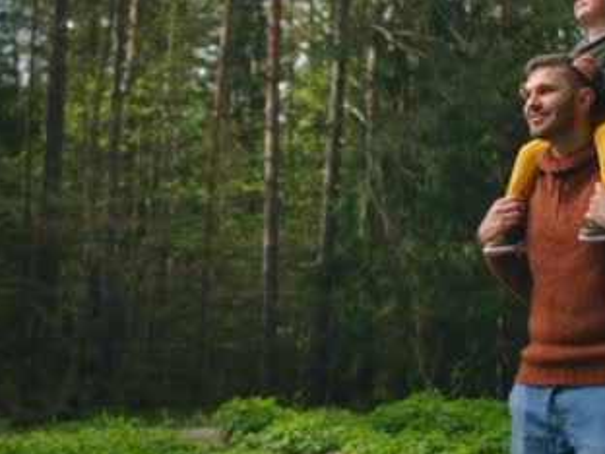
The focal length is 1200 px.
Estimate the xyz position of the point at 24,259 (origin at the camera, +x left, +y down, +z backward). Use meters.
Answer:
(6.98, 0.80, -29.88)

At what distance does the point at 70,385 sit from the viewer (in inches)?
901

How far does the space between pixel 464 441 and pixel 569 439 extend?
30.6 feet

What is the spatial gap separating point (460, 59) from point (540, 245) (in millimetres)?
19842

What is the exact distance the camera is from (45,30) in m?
35.0

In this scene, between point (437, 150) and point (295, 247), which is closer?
point (437, 150)

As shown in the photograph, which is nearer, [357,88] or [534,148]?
[534,148]

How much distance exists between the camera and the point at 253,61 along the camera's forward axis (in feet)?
136

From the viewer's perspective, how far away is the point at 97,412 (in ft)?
76.1

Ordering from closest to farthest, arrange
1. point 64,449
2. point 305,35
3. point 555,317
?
point 555,317, point 64,449, point 305,35

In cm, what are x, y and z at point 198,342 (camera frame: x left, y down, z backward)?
(274, 304, -3157)

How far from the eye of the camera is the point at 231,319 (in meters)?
31.6

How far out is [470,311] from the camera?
2158 cm

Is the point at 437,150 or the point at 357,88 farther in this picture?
the point at 357,88

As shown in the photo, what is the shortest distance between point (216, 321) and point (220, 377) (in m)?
1.93

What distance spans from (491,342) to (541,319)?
1987 cm

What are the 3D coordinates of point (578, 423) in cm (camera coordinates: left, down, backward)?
(-73, 52, -318)

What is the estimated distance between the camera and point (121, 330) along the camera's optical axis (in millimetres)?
31566

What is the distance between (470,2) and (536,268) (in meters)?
21.1

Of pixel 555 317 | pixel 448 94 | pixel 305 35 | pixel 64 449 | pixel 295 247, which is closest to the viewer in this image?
pixel 555 317

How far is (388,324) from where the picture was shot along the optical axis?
23.4 metres

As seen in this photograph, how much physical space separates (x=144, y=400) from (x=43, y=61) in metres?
13.8

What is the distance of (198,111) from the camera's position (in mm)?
38248
